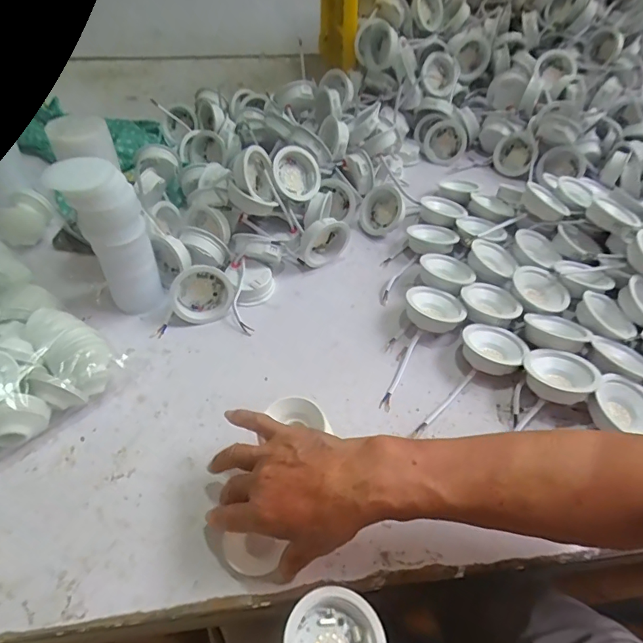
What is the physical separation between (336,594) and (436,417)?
0.636 feet

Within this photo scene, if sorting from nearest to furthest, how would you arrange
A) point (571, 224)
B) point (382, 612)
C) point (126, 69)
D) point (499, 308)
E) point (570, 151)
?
point (382, 612) → point (499, 308) → point (571, 224) → point (570, 151) → point (126, 69)

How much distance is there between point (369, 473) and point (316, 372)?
0.22 m

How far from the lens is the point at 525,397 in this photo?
48.4cm

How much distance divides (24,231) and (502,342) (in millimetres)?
641

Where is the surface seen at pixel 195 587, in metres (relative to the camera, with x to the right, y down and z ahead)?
(-0.100, 0.210, 0.362)

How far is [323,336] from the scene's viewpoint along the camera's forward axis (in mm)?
545

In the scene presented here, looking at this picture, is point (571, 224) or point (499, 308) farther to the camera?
point (571, 224)

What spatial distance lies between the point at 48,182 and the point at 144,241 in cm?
11.3

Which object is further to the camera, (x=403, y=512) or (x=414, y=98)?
(x=414, y=98)

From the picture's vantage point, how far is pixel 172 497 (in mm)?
412

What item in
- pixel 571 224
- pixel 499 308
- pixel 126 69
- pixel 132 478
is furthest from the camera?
pixel 126 69

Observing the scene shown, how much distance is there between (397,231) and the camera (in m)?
0.67

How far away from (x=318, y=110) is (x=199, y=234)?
0.37 m

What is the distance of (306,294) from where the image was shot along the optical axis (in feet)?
1.91

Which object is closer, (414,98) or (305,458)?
(305,458)

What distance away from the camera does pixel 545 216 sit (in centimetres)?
62.9

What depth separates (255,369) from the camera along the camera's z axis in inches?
20.04

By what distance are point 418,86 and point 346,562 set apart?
81.0 cm

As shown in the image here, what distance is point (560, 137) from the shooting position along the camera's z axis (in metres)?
0.74

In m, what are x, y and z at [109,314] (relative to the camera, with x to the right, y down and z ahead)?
(-0.256, -0.008, 0.555)

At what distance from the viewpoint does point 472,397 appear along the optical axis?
0.48 m

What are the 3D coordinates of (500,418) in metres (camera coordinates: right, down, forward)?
(0.183, 0.099, 0.469)
